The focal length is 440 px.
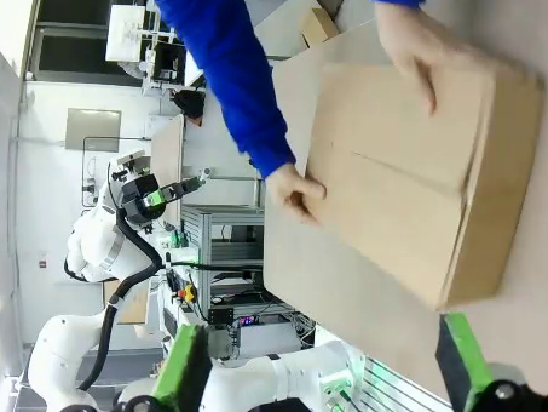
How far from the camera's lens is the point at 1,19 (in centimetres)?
455.7

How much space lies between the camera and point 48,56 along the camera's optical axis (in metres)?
5.225

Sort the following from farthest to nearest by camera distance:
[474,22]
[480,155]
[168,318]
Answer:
[168,318] → [474,22] → [480,155]

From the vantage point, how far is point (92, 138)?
18.023 feet

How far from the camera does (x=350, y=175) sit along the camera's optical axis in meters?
0.616

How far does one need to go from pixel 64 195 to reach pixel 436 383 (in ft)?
18.731

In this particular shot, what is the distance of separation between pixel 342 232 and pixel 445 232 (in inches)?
8.38

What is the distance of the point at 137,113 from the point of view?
5.693m

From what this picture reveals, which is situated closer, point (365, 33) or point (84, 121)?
point (365, 33)

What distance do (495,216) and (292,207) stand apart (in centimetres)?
37.4

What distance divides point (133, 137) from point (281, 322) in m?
3.986

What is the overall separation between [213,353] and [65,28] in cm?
497.9

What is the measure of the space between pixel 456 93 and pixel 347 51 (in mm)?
419

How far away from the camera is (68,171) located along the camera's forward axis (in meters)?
5.396

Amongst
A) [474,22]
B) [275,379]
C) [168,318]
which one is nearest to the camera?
[474,22]

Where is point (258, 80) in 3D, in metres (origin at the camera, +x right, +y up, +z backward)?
(-0.028, 0.211, -0.718)

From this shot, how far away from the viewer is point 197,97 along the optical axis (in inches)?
183.05

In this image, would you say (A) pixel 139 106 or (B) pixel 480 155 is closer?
(B) pixel 480 155

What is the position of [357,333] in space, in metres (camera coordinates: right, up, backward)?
(0.150, -0.232, -0.761)

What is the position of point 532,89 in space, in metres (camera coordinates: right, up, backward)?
(0.280, 0.129, -0.406)

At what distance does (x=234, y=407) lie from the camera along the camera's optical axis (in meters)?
0.824

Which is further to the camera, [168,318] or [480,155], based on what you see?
[168,318]

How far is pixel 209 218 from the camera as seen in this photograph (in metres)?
2.370
